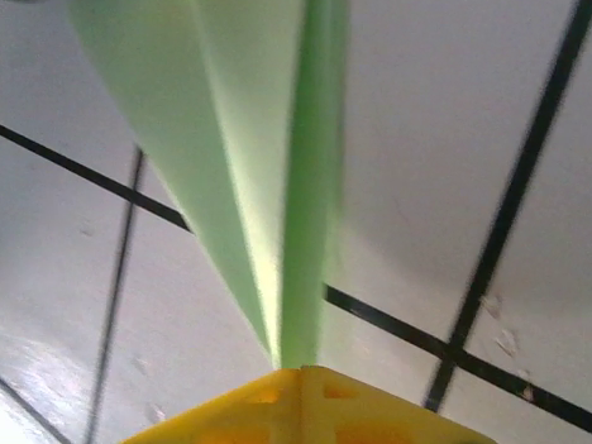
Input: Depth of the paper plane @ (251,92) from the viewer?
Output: Depth: 0.123 m.
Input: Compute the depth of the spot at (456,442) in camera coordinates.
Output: The depth is 0.064 m.
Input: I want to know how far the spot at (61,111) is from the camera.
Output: Somewhere near 0.163 m.
